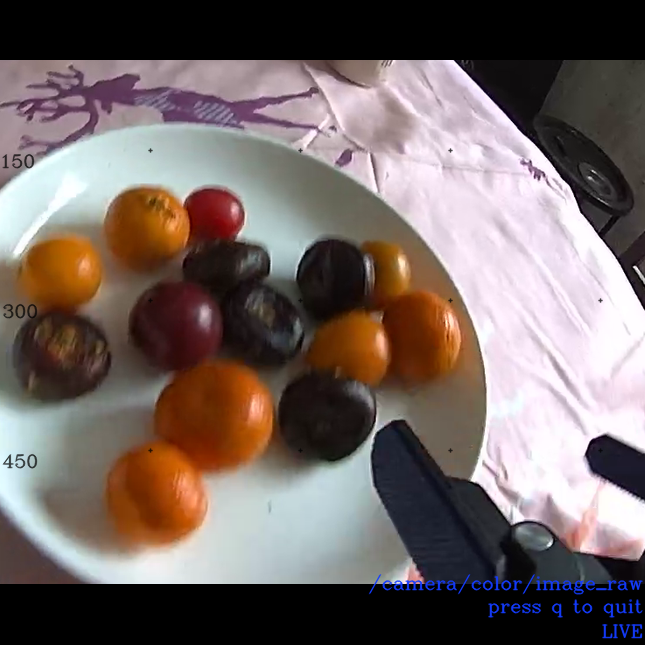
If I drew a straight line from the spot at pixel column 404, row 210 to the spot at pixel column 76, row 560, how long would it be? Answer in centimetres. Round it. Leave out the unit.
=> 30
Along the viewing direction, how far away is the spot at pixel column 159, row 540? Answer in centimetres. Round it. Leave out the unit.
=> 17
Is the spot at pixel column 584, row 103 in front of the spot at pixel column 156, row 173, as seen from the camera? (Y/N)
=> N.
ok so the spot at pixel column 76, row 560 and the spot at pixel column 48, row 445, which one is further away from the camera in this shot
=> spot at pixel column 48, row 445
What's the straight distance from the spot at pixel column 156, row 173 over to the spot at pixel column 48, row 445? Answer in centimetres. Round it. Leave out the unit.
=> 16
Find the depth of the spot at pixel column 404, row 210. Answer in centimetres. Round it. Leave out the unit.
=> 36
